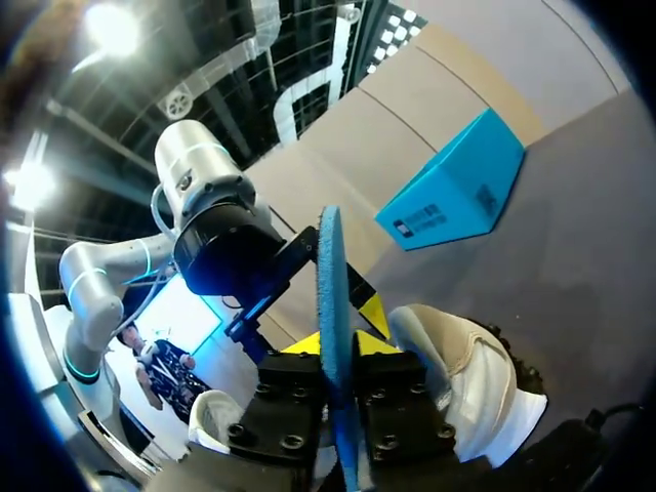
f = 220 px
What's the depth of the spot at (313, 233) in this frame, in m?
Approximately 0.169m.
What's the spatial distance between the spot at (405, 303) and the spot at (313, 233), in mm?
Looks like 272mm.
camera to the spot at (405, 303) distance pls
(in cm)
About 37.7cm.
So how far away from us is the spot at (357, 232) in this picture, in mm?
Roughly 1745mm from the viewpoint.
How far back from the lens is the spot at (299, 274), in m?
That's 1.681m.
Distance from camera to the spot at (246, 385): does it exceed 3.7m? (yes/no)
No
